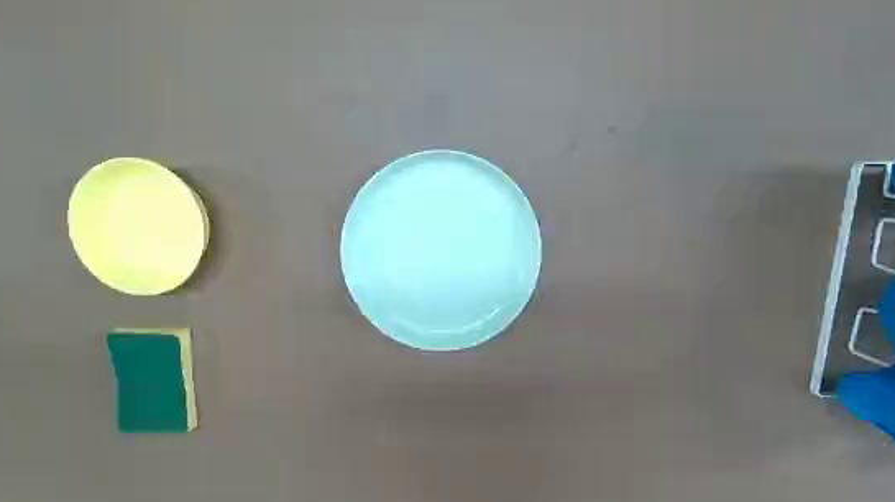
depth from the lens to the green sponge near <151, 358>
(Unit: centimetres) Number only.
62.0
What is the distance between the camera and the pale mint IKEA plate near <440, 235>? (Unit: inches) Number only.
23.4
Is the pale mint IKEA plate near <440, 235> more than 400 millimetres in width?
nope
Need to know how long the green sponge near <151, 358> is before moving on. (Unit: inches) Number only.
4.2
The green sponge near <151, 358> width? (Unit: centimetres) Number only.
7.5
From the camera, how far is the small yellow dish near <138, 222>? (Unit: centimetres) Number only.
58.9
